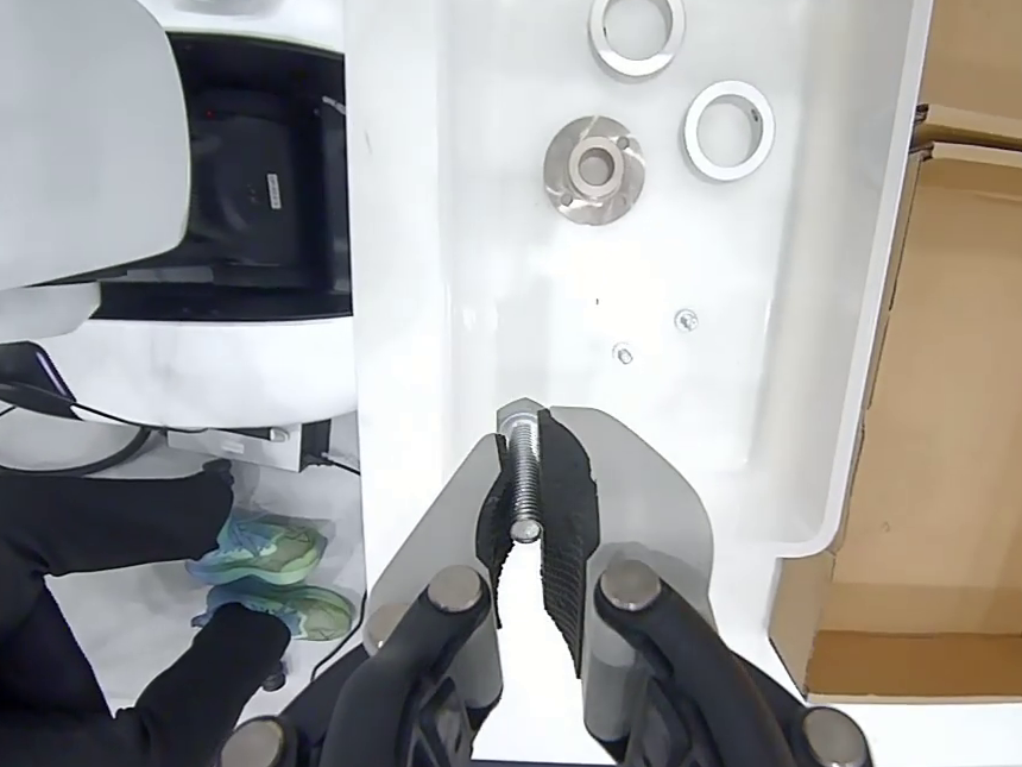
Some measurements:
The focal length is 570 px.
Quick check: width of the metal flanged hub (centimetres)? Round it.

6 centimeters

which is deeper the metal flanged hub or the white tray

the metal flanged hub

